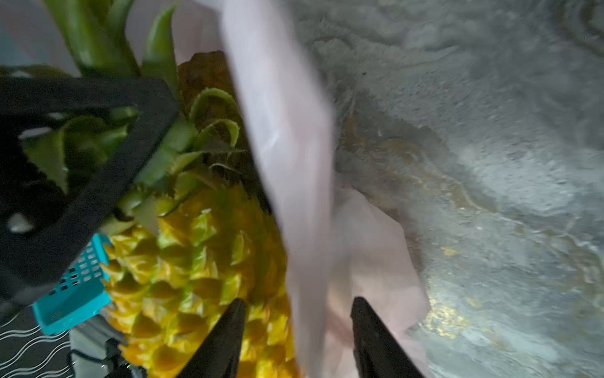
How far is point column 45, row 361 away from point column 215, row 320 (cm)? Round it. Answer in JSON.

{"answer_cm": 77}

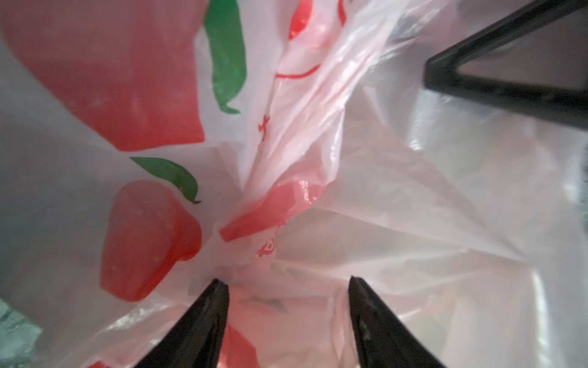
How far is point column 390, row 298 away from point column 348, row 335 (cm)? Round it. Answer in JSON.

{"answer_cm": 5}

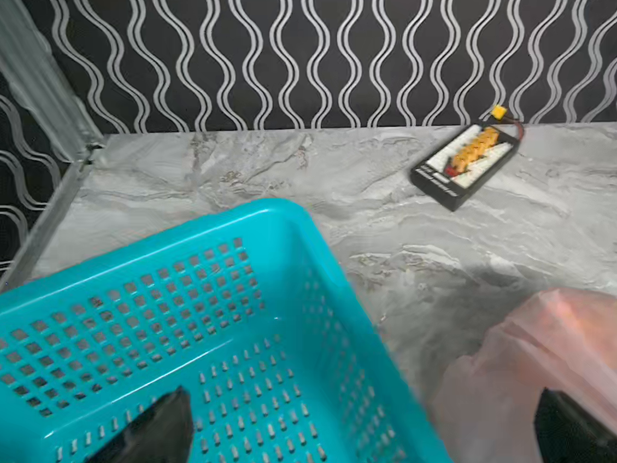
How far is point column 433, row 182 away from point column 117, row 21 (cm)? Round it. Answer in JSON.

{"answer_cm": 40}

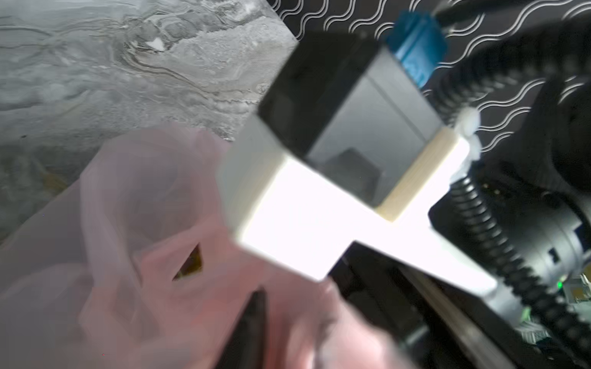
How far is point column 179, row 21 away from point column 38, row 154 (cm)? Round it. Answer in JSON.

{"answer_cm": 24}

